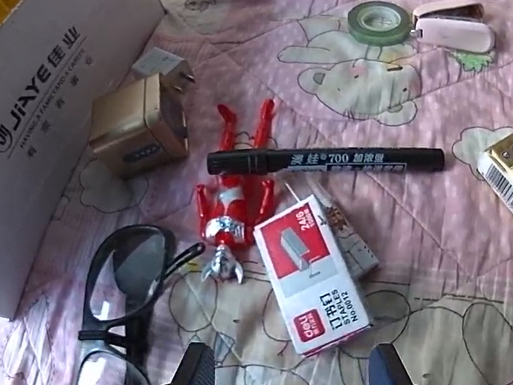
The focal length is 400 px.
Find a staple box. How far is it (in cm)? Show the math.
Location: (315, 277)
Endpoints: (281, 212), (336, 344)
Apparent span = sqrt((336 - 281)^2 + (344 - 212)^2) = 143 px
Real span: about 7.1 cm
Depth = focal length * real span / apparent span = 400 * 7.1 / 143 = 19.9 cm
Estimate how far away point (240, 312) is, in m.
0.21
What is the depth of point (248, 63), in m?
0.28
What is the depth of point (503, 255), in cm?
19.6
